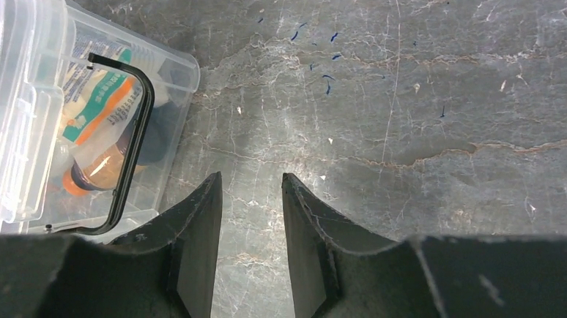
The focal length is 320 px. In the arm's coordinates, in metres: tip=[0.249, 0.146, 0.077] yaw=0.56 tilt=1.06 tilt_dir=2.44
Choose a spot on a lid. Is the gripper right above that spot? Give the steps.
Lid: pixel (6, 34)
Where the gripper would land: (303, 177)
Error right in the image ~ -0.089 m
Error up in the image ~ 0.065 m
Image right, in the arm's axes = (cos(yaw), sin(yaw)) = (cos(0.56), sin(0.56)) = (0.847, 0.531)
Image up, in the arm's axes = (-sin(yaw), cos(yaw)) = (-0.531, 0.847)
Move = error right * image right + error up * image up = -0.089 * (0.847, 0.531) + 0.065 * (-0.531, 0.847) = (-0.110, 0.008) m
Goal = tip + move = (0.249, 0.146) + (-0.110, 0.008) = (0.139, 0.154) m
Distance to move = sqrt((-0.110)**2 + 0.008**2) = 0.110 m
Lined up (within 0.02 m)? 0.110 >= 0.02, so no
